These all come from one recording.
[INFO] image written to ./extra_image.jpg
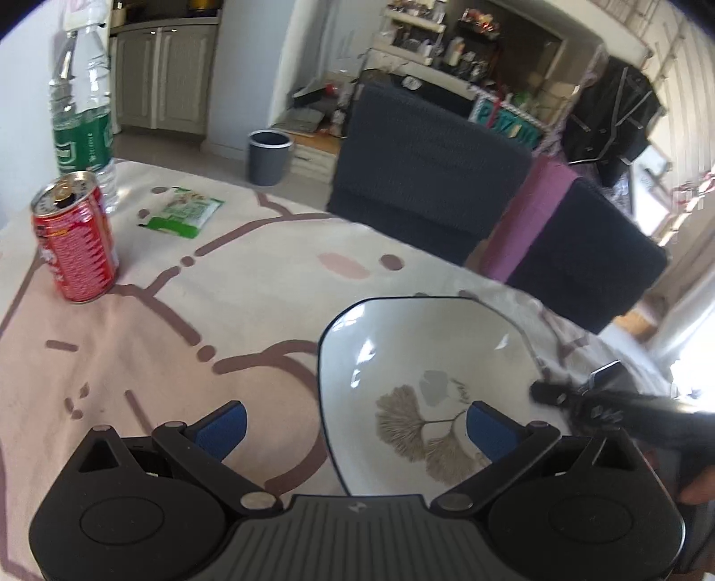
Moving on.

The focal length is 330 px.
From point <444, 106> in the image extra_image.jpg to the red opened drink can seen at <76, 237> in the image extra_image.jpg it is 172.2 cm.
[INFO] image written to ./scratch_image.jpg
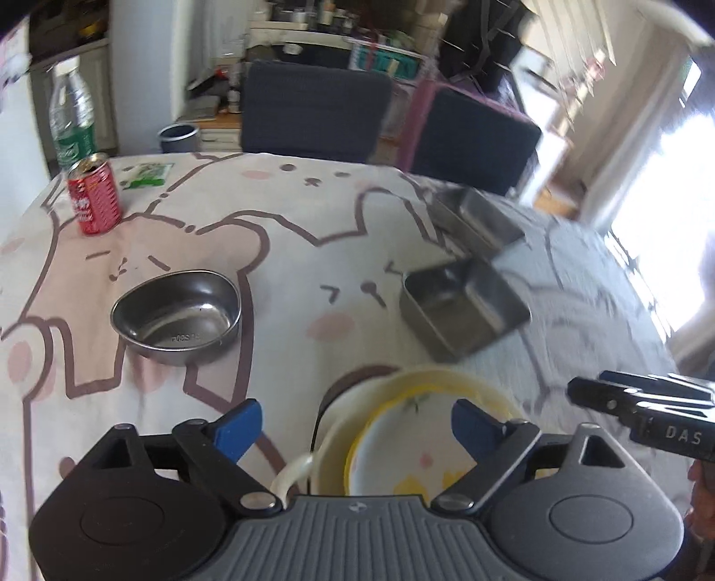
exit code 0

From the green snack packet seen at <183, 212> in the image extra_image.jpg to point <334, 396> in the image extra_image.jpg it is 24.1 cm.
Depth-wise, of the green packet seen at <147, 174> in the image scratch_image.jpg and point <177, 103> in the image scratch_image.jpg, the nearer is the green packet seen at <147, 174> in the image scratch_image.jpg.
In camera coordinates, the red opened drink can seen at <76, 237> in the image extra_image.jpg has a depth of 16.8 cm.
